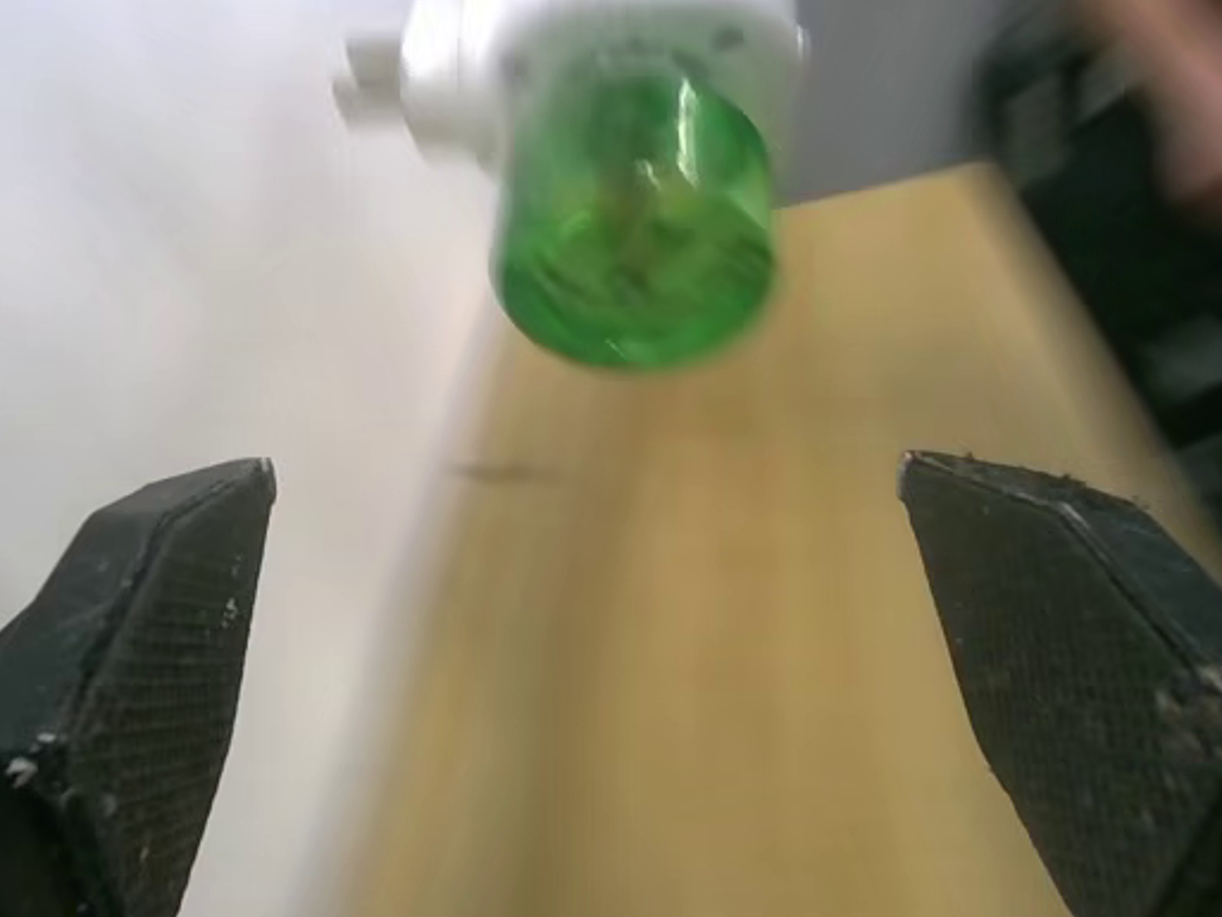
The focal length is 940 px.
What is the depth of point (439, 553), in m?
0.422
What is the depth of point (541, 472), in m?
0.444
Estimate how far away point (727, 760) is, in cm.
30.2
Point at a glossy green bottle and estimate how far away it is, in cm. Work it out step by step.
Position in the image: (634, 258)
Edges: (633, 72), (633, 367)
Apparent span = 367 - 72 = 295 px
Physical span ≈ 4.6 cm
Depth = focal length * physical span / apparent span = 940 * 4.6 / 295 = 14.7 cm
